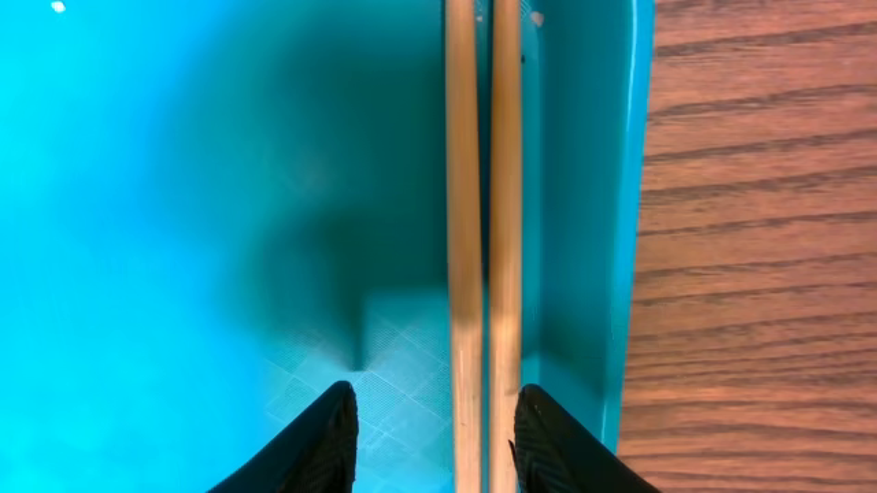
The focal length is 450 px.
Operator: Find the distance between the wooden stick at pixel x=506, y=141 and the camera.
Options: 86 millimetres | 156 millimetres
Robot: 86 millimetres
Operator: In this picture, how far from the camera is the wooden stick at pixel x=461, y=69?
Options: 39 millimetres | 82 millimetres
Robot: 82 millimetres
